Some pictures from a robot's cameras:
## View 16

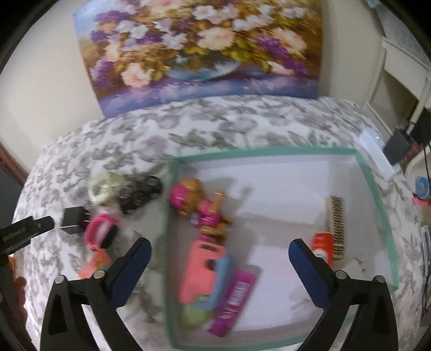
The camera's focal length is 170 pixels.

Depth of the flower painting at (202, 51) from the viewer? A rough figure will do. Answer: I'd say 262 millimetres.
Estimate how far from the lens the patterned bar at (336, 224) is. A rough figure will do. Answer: Roughly 161 millimetres from the viewpoint.
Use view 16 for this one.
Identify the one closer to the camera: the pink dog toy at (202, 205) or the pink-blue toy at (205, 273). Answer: Looks like the pink-blue toy.
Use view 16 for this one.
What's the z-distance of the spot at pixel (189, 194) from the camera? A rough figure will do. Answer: I'd estimate 179 millimetres.
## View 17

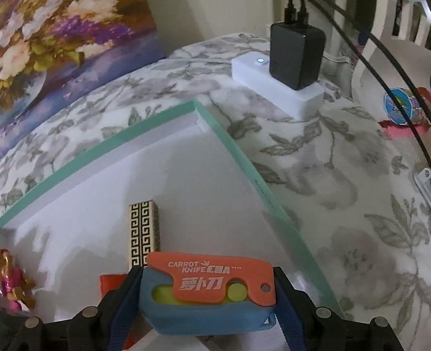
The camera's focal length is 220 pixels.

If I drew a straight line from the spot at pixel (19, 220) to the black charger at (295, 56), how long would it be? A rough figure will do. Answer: 344 millimetres
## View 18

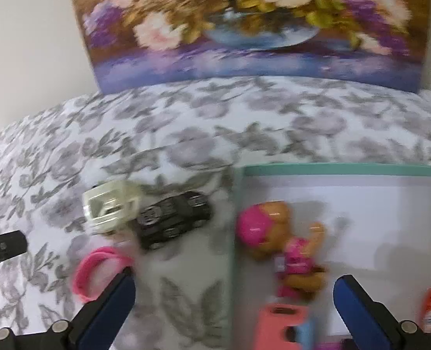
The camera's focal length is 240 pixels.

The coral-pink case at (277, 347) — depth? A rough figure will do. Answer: I'd say 119 millimetres.
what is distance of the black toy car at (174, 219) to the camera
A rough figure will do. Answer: Maybe 195 millimetres.
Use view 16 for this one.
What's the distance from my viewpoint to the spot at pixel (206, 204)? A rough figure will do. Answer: 178 millimetres or so.
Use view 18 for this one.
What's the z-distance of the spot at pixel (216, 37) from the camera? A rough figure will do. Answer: That's 329 millimetres.
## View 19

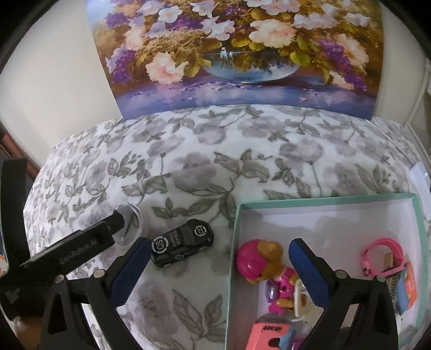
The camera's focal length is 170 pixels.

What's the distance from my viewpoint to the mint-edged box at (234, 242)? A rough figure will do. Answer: I'd say 141 millimetres.
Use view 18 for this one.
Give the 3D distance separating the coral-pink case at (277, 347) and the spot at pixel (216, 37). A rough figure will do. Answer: Best guess: 387 millimetres.
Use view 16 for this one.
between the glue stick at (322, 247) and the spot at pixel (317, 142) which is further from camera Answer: It's the spot at pixel (317, 142).
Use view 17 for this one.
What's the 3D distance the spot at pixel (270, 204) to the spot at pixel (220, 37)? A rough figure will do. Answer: roughly 379 millimetres
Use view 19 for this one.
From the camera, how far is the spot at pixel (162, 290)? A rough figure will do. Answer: Estimated at 150 millimetres.
